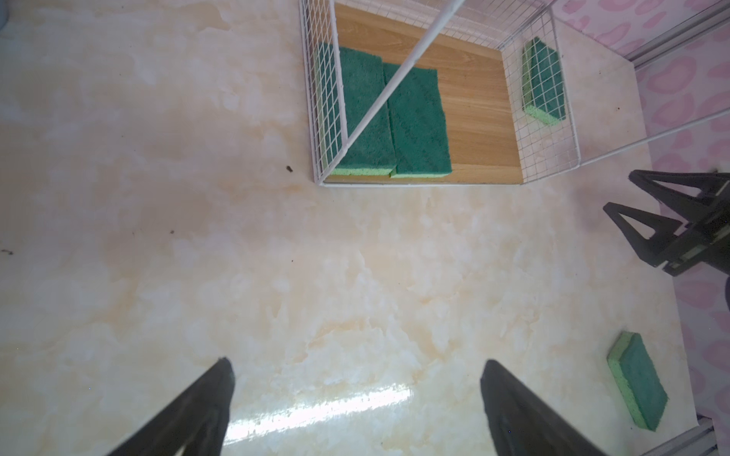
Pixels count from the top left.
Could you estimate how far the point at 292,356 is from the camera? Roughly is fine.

Approx. 226 mm

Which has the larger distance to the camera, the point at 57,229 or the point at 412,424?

The point at 412,424

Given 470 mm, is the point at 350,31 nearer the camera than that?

Yes

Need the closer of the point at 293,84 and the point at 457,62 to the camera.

The point at 293,84

